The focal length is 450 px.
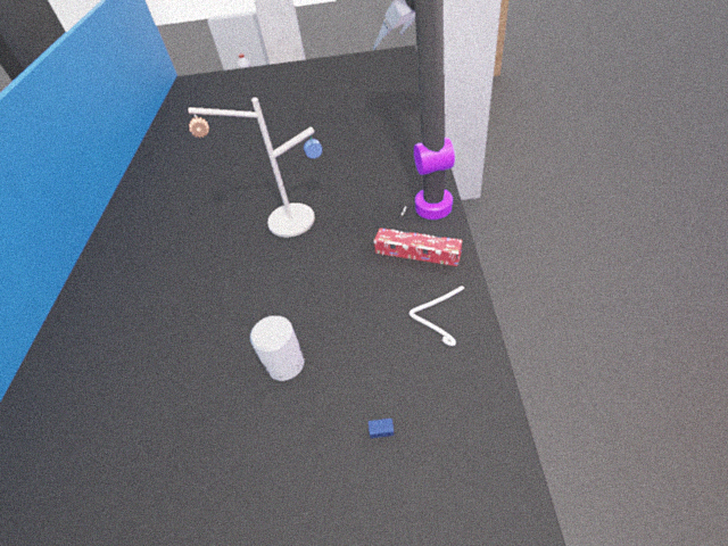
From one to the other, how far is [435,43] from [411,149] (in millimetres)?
478

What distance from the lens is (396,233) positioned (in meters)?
1.009

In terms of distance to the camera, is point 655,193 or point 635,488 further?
point 655,193

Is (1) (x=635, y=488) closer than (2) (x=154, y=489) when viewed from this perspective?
No

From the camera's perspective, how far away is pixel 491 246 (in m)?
2.005

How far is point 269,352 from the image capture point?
29.80 inches

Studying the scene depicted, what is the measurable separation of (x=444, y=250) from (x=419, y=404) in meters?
0.340

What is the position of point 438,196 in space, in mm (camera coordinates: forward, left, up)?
(1055, -176, 182)

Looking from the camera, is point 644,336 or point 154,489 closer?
point 154,489

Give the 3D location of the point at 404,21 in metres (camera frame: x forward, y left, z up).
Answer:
(1.033, -0.094, 0.584)

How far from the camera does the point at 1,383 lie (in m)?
0.879

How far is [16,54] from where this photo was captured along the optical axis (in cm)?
146.9

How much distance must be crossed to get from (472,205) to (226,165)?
50.39 inches

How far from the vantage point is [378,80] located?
1.617 meters

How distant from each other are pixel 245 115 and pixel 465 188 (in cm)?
147.7

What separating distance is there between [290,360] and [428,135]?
54.2 cm

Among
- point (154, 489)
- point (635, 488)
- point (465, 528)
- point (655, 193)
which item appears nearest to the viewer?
point (465, 528)

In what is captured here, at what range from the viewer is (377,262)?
1012 millimetres

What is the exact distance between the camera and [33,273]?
3.239 ft

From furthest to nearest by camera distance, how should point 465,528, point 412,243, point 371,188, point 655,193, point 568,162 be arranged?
point 568,162
point 655,193
point 371,188
point 412,243
point 465,528

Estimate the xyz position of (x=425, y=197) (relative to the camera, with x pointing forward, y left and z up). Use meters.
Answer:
(1.068, -0.149, 0.181)

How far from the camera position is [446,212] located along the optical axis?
1.077 meters

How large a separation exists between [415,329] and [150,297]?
607 millimetres
